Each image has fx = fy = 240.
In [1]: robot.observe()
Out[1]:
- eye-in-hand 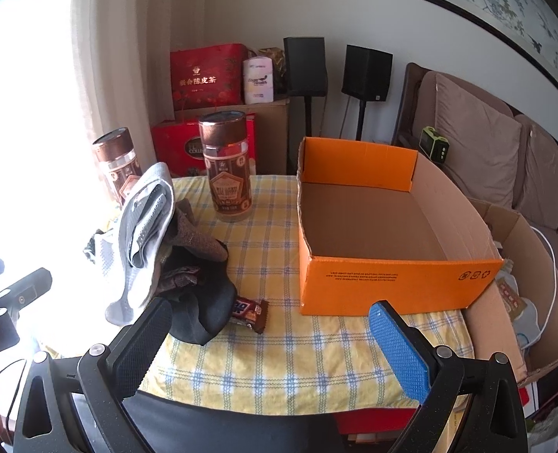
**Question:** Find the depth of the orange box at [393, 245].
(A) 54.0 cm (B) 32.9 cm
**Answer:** B

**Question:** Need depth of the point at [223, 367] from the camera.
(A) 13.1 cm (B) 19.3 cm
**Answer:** B

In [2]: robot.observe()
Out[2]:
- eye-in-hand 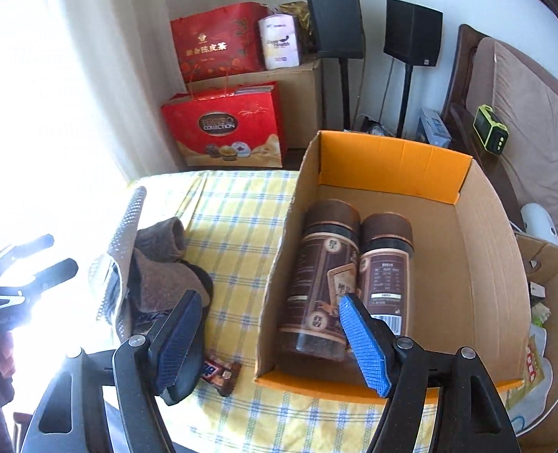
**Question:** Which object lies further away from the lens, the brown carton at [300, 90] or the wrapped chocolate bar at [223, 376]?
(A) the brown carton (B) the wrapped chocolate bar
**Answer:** A

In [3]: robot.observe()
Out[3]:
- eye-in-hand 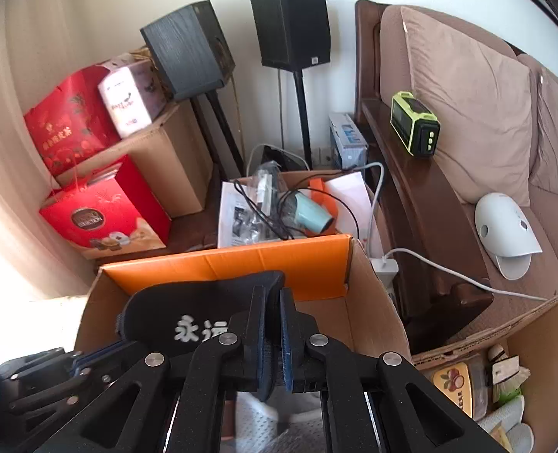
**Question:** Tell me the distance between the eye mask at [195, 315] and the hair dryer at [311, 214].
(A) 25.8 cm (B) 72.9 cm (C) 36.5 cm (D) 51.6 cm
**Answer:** C

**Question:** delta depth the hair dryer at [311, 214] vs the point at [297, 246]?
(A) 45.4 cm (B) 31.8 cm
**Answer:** B

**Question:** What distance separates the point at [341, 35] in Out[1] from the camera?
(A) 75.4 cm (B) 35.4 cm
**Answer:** A

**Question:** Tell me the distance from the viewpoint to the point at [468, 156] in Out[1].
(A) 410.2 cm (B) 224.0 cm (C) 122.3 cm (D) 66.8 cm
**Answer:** D

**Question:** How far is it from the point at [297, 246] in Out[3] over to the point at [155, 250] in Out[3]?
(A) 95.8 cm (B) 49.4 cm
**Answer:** B

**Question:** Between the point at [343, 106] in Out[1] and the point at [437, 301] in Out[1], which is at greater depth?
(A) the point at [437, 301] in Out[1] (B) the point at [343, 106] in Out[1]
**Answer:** B

